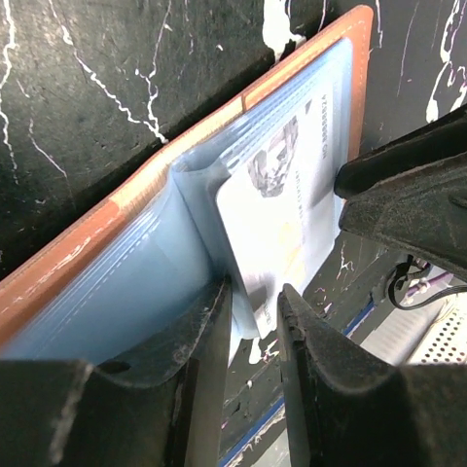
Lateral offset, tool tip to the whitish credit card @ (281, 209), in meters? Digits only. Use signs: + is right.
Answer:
0.010
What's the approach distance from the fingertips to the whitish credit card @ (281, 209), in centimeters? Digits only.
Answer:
1.3
